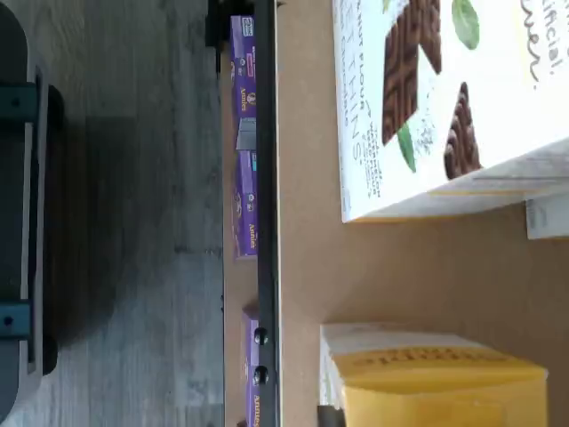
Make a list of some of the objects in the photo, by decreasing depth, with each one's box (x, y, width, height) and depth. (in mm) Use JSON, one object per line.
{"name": "purple box", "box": [230, 16, 26, 133], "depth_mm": 721}
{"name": "purple box", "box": [233, 150, 25, 109], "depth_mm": 704}
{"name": "purple box", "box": [244, 312, 16, 115], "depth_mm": 684}
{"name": "gray plastic cart", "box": [0, 0, 63, 423], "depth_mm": 592}
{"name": "white snack box", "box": [526, 193, 43, 46], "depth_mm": 250}
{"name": "white snack box", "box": [333, 0, 236, 222], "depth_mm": 139}

